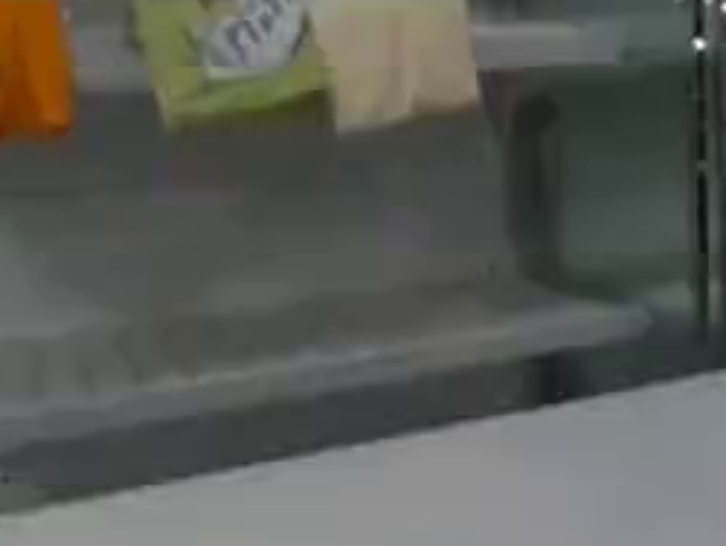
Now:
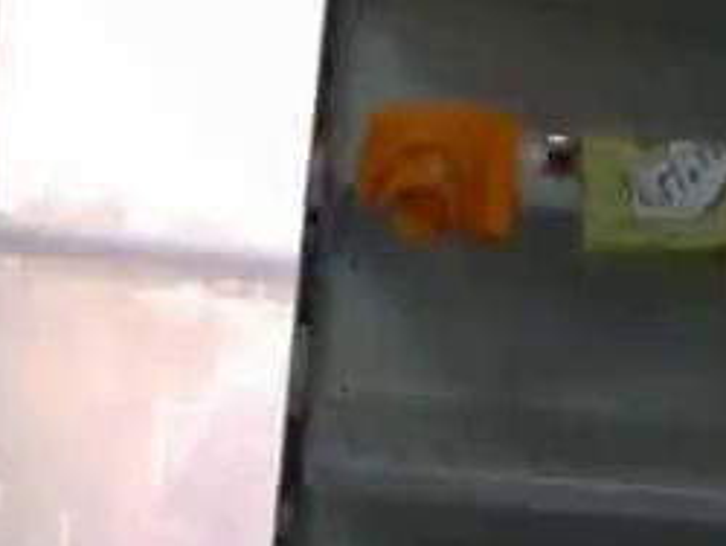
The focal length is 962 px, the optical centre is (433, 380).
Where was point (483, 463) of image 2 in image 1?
[128, 380]
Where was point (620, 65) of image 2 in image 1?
out of view
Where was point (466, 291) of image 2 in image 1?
[89, 205]
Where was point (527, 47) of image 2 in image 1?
out of view
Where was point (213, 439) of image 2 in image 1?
out of view
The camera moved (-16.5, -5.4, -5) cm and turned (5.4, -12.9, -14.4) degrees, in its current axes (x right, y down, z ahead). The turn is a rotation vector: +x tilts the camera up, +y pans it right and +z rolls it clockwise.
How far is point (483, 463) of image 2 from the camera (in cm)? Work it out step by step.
Same point in image 1: (128, 380)
Lens distortion: small
With the camera's turn undone = (128, 380) rotated by (-5.4, 12.9, 14.4) degrees = (350, 422)
Disparity in x = 350 - 483 = -133 px
Pixels from centre = 350 - 433 = -83 px
Depth = (focal length × move right - pixels from centre × move ahead) / disparity = (962 × (-16.5) - (-83) × (-5)) / (-133) = (-15873 - 415) / (-133) = -16288 / (-133) = 122.5 cm
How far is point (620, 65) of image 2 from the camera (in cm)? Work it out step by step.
Same point in image 1: out of view, so can't triangulate
Depth by eye ≈ 149.7 cm
